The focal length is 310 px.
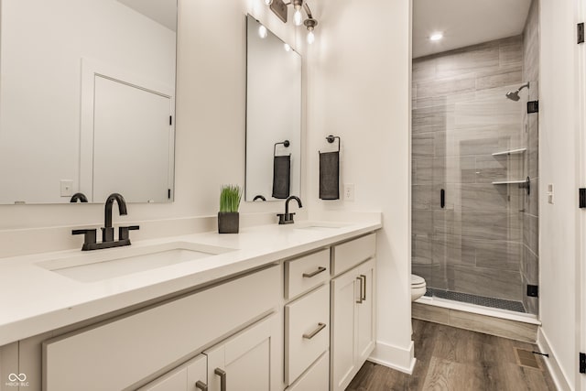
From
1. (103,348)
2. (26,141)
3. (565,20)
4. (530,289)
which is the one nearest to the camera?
(103,348)

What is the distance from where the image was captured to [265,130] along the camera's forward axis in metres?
1.88

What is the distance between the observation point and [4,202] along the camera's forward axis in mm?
894

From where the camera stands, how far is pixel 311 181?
7.35ft

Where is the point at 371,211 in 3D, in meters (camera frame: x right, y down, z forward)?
(0.50, 0.10, 1.99)

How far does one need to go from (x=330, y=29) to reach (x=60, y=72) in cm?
173

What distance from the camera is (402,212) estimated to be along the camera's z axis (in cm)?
189

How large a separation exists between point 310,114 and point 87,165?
1.53 metres

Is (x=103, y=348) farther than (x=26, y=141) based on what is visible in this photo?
No

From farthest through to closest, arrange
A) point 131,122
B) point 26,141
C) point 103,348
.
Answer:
point 131,122 → point 26,141 → point 103,348

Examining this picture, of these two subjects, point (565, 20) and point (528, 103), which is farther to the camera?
point (528, 103)

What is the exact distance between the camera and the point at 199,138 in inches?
57.6

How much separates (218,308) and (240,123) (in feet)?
3.76

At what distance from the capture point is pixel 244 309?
2.90 feet

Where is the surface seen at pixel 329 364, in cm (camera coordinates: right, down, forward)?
(16, 76, 138)

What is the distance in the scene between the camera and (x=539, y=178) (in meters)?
2.25

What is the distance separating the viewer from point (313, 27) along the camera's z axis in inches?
80.4

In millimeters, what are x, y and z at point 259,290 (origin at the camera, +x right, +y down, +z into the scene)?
(-103, 293, 951)

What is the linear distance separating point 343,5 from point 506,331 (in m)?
2.62

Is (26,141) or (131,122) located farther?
(131,122)

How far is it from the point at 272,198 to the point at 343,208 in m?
0.50

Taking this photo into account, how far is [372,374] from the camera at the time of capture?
1.80 metres

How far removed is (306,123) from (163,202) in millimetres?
1273
